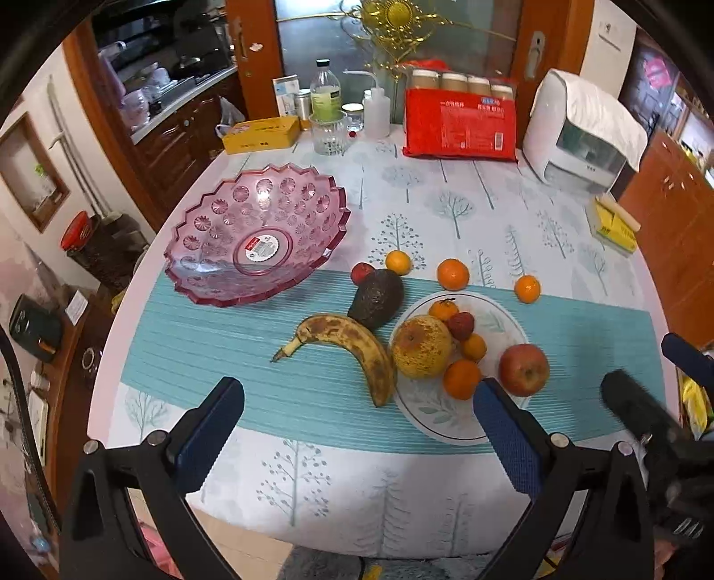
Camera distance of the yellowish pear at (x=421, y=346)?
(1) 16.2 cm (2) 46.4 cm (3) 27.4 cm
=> (3) 27.4 cm
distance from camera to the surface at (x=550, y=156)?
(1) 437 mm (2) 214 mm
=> (1) 437 mm
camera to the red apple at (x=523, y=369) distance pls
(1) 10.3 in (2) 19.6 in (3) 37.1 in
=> (1) 10.3 in
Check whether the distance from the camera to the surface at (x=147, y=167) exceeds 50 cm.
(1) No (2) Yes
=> (2) Yes
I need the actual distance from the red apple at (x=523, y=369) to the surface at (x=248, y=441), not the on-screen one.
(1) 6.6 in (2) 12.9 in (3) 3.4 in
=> (2) 12.9 in
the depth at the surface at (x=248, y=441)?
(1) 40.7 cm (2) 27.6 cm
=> (2) 27.6 cm
